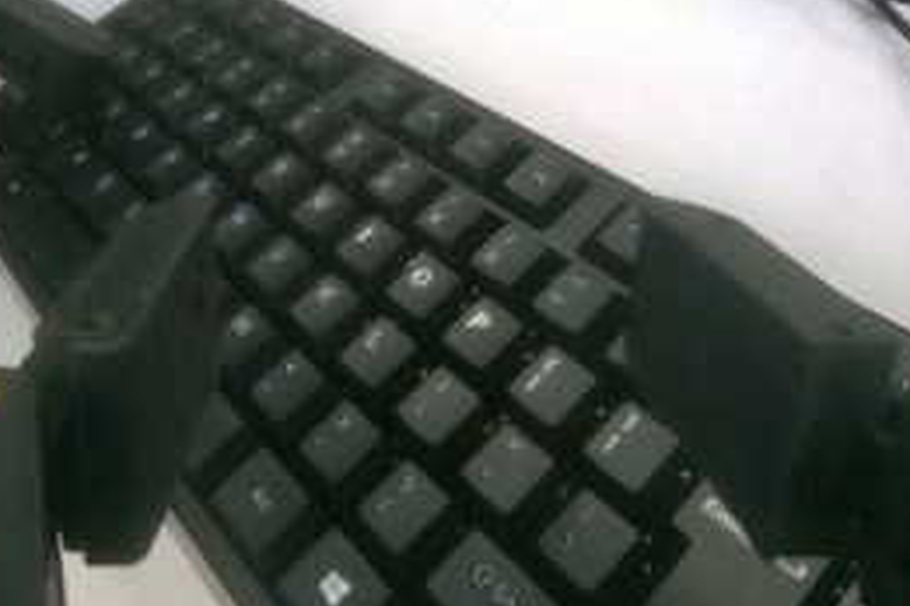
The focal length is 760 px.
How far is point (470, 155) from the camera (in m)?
0.20
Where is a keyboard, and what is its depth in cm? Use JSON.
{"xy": [442, 467], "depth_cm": 15.1}
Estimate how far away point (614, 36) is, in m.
0.25
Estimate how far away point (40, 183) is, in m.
0.24
